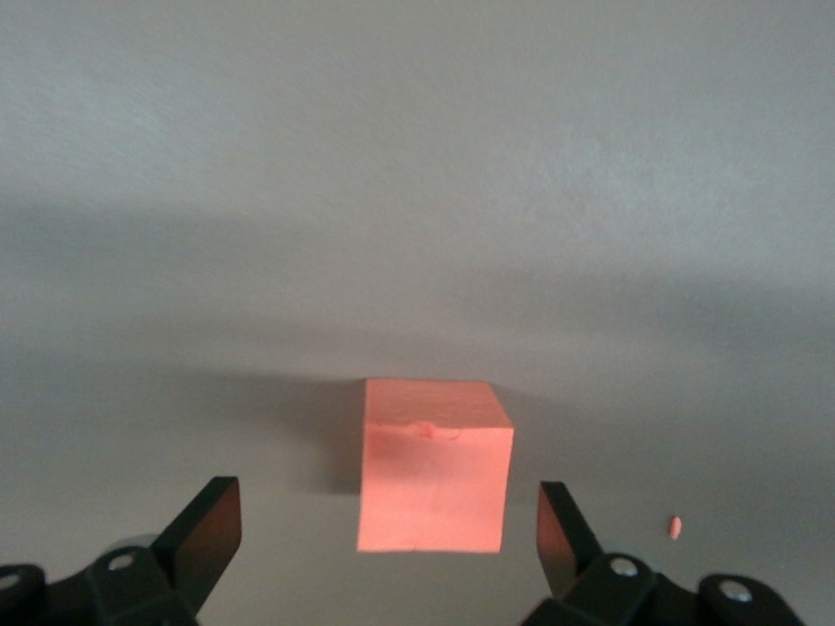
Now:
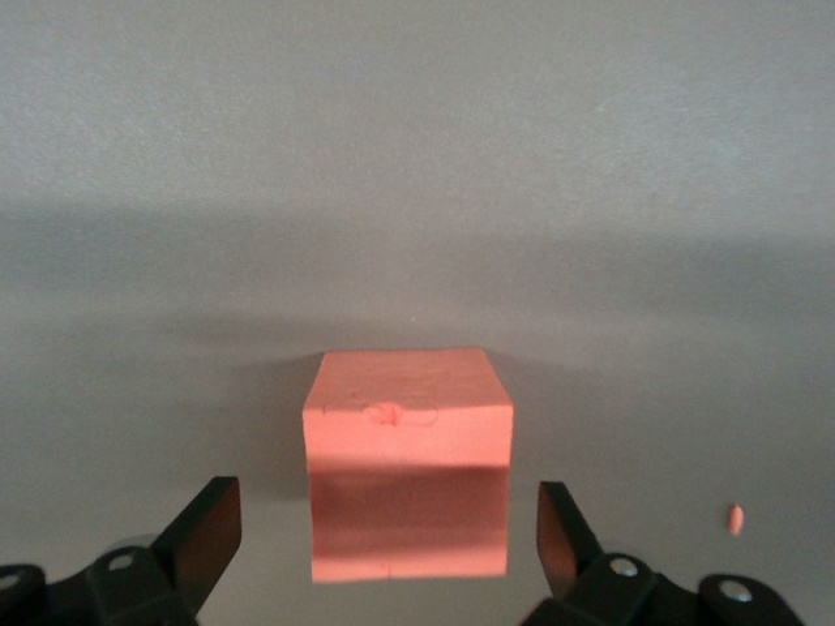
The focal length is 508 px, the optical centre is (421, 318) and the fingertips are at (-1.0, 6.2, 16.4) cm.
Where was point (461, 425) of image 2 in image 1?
[476, 441]
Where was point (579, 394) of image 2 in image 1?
[561, 421]
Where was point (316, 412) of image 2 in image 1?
[373, 425]
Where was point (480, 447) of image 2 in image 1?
[488, 458]
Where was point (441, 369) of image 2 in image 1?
[459, 398]
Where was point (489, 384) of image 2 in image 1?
[495, 411]
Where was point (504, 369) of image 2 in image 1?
[505, 400]
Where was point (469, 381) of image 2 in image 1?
[480, 408]
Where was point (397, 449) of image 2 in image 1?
[429, 456]
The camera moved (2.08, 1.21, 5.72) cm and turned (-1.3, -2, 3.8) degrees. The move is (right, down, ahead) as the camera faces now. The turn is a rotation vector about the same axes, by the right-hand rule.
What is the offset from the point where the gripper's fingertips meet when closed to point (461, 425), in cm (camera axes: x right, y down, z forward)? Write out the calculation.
Match in image 1: (476, 441)
Lens distortion: small
With the camera's turn undone = (476, 441) rotated by (1.3, 2, -3.8) degrees = (501, 425)
Parallax in x = 501 − 461 = 40 px
Pixels from centre = 501 − 421 = 80 px
Depth = (focal length × move right − pixels from centre × move ahead) / parallax = (508 × 2.08 − 80 × 5.72) / 40 = (1056.64 − 457.6) / 40 = 599.04 / 40 = 15.0 cm
Right of the camera = (x − centre x) × depth / focal length = (461 − 421) × 15.0 / 508 = 1.2 cm
Down from the camera = (y − centre y) × depth / focal length = (425 − 318) × 15.0 / 508 = 3.2 cm
Offset = (right, down, depth) − fingertips = (1.2, 3.2, 15.0) − (-1.0, 6.2, 16.4) = (2.2, -3.0, -1.4) cm
Between the fingers? no
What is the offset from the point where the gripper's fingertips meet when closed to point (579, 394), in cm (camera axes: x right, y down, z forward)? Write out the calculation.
Match in image 1: (561, 421)
Lens distortion: small
With the camera's turn undone = (561, 421) rotated by (1.3, 2, -3.8) degrees = (586, 400)
Parallax in x = 586 − 579 = 7 px, too small to triangulate
Estimated depth ≈ 20.6 cm
Right of the camera = (x − centre x) × depth / focal length = (579 − 421) × 20.6 / 508 = 6.4 cm
Down from the camera = (y − centre y) × depth / focal length = (394 − 318) × 20.6 / 508 = 3.1 cm
Offset = (right, down, depth) − fingertips = (6.4, 3.1, 20.6) − (-1.0, 6.2, 16.4) = (7.4, -3.1, 4.2) cm
Between the fingers? no
